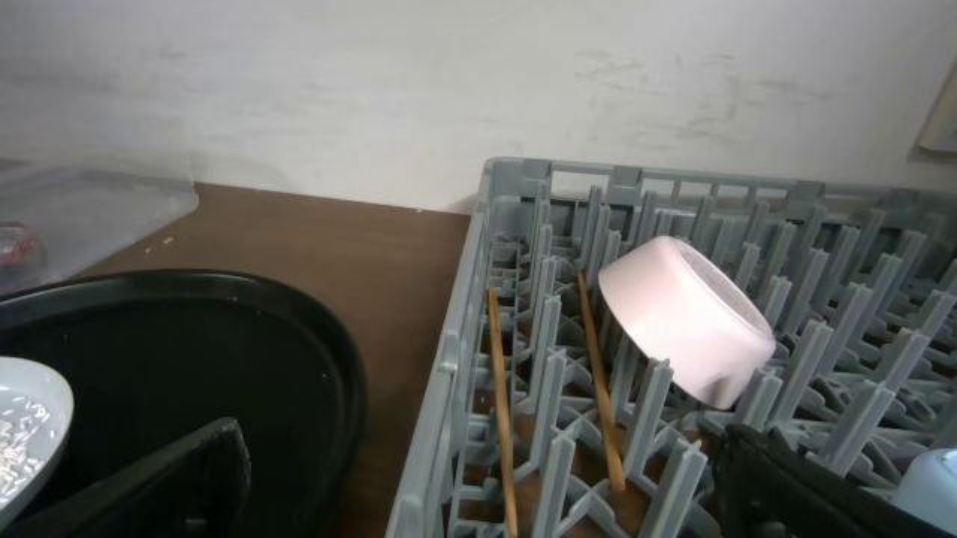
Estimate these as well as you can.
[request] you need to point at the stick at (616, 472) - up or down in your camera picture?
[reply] down
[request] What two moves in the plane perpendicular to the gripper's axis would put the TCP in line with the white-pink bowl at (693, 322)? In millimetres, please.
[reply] right by 124 millimetres, down by 72 millimetres
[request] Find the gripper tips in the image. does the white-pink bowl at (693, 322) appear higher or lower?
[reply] higher
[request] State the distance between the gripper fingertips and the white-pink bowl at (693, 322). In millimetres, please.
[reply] 221 millimetres
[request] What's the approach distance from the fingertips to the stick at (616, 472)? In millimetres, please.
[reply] 131 millimetres
